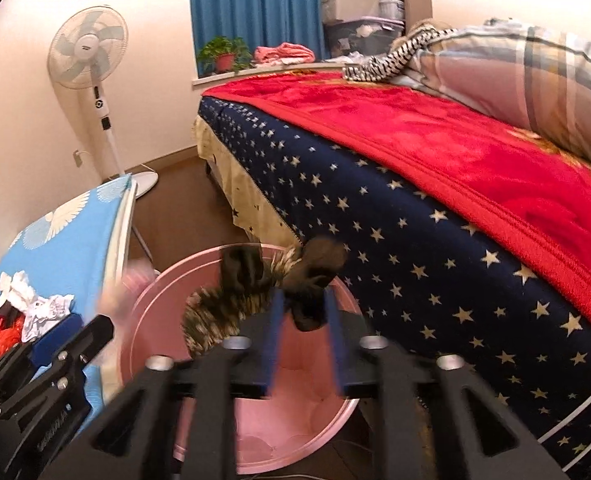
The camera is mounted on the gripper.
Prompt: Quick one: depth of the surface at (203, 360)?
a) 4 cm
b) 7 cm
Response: b

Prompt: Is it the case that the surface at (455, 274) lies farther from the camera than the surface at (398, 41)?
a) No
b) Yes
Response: a

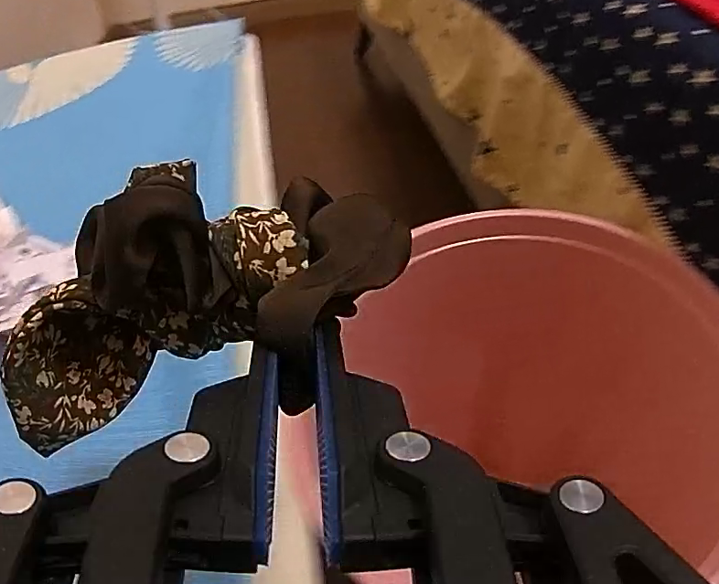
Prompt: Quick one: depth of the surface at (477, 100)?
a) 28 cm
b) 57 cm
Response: b

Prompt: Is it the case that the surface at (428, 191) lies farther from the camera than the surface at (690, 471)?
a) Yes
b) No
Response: a

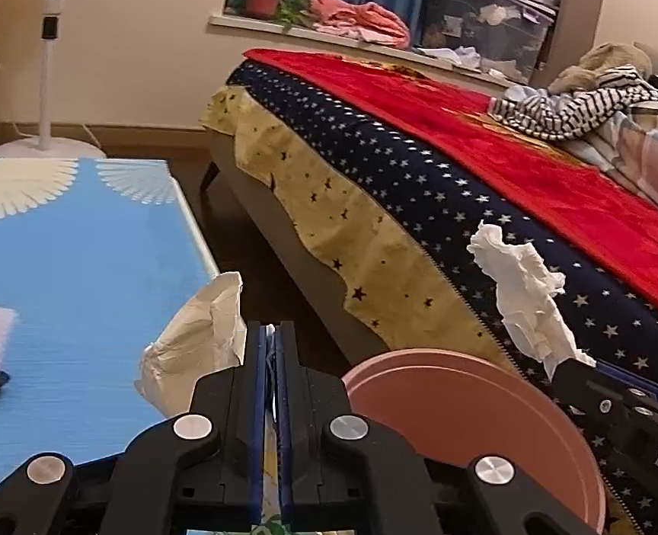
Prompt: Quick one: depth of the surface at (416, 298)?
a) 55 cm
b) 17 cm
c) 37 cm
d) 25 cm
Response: a

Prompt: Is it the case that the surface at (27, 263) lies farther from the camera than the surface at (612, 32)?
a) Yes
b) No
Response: b

